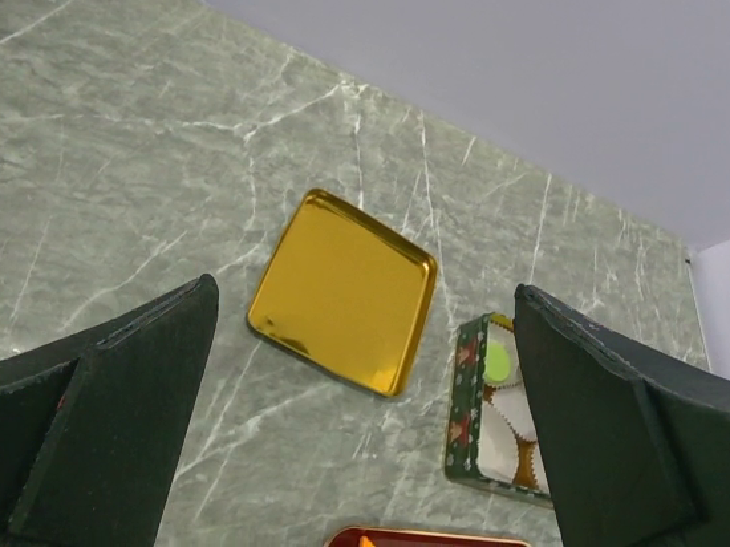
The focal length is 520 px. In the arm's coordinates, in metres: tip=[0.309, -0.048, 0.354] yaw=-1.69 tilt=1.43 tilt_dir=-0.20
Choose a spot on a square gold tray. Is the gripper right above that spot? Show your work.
Square gold tray: at (343, 290)
Spot straight below the gripper: (156, 439)
Gap right in the image ~ 0.149 m
Gap up in the image ~ 0.159 m
Image right, in the arm's axes = (cos(yaw), sin(yaw)) = (cos(-1.69), sin(-1.69)) = (-0.119, -0.993)
Image up, in the arm's axes = (-sin(yaw), cos(yaw)) = (0.993, -0.119)
Move = gap right * image right + gap up * image up = 0.149 * (-0.119, -0.993) + 0.159 * (0.993, -0.119) = (0.140, -0.167) m
Goal = tip + move = (0.309, -0.048) + (0.140, -0.167) = (0.449, -0.215) m
Distance to move = sqrt(0.140**2 + (-0.167)**2) = 0.218 m
Lined up (within 0.02 m)? 0.218 >= 0.02, so no
